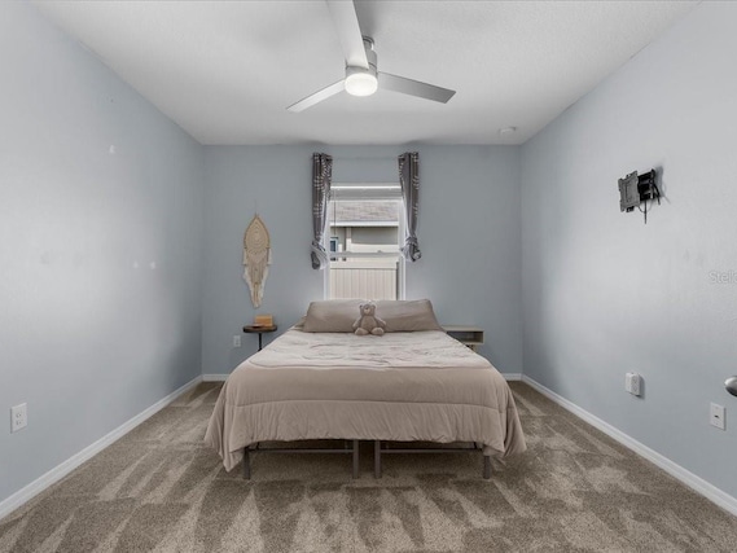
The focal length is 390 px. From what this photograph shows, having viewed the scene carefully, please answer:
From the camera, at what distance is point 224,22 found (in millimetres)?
2110

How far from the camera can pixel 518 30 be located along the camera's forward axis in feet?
7.28

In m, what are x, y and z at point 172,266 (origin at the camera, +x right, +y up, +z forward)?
(-1.76, 0.09, 3.46)

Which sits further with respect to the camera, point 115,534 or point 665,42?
point 665,42

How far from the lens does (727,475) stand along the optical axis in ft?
6.07

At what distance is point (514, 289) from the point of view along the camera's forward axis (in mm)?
4172

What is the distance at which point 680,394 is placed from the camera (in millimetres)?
2127

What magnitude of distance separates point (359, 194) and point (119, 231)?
7.72ft

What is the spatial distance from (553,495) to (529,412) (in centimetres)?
123

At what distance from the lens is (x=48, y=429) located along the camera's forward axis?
6.62ft

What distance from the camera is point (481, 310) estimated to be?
13.6 feet

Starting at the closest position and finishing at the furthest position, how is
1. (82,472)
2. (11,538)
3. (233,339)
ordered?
(11,538) < (82,472) < (233,339)

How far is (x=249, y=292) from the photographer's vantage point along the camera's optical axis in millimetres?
4106

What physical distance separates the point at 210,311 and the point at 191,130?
1818 mm

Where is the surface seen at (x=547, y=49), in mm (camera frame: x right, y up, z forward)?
(1090, 1384, 2404)

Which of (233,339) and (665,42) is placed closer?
(665,42)

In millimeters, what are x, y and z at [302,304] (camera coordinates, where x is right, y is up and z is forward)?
(-703, -302, 4118)

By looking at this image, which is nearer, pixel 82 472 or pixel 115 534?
pixel 115 534

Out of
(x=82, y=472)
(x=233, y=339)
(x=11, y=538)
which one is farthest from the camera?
(x=233, y=339)

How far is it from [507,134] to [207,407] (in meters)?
3.70

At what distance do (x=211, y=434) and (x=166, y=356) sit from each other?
5.10 feet

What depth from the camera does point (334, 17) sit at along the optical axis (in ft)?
5.52

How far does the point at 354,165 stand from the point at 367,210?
0.51 metres
